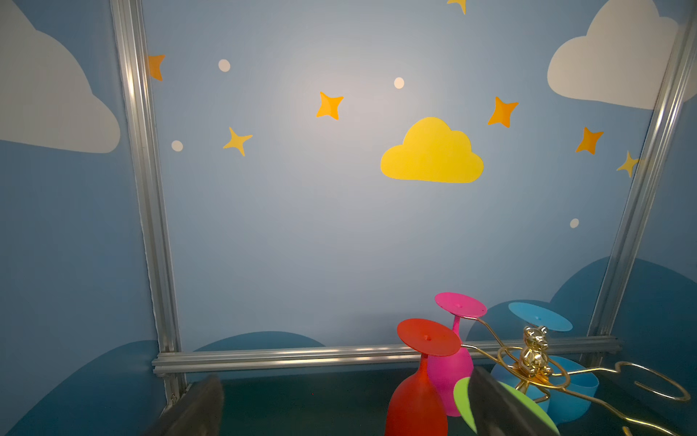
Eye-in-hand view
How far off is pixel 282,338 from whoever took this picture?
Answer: 24.5 inches.
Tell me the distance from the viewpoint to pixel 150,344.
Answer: 21.1 inches.
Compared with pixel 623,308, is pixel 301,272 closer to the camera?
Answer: Yes.
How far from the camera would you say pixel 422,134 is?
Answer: 21.5 inches.
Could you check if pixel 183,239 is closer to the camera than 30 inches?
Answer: Yes.
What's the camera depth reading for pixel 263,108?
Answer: 19.2 inches.
